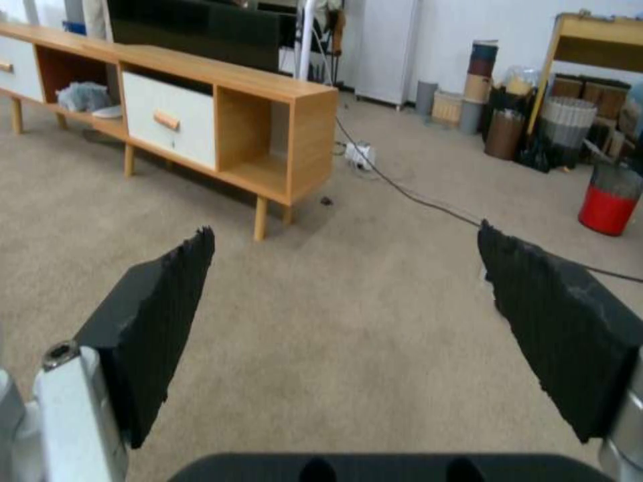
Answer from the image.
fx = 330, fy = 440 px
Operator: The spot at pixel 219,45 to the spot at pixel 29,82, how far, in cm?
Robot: 84.5 cm.
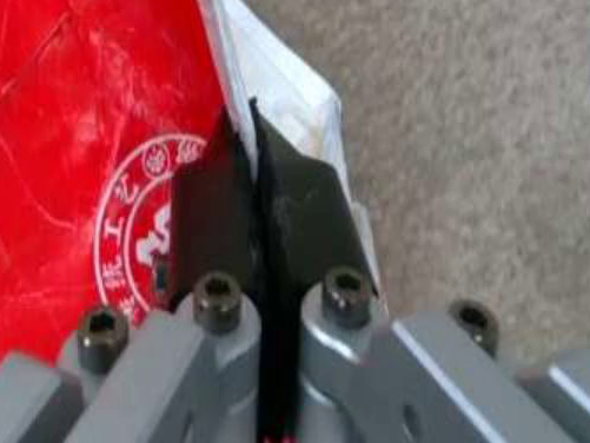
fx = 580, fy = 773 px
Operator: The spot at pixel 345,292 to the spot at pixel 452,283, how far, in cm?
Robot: 9.7 cm.
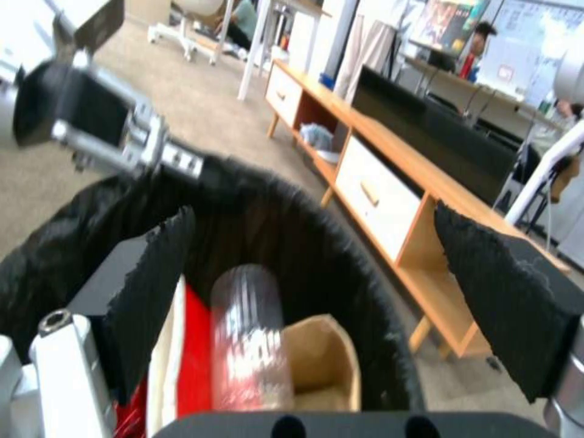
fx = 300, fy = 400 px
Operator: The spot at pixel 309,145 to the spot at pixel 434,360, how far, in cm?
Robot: 96.8 cm.
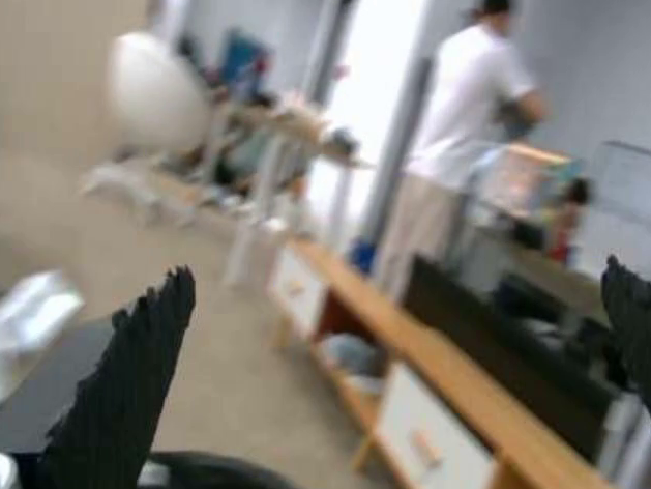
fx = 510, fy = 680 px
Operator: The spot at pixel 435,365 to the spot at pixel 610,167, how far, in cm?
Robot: 360.2 cm.
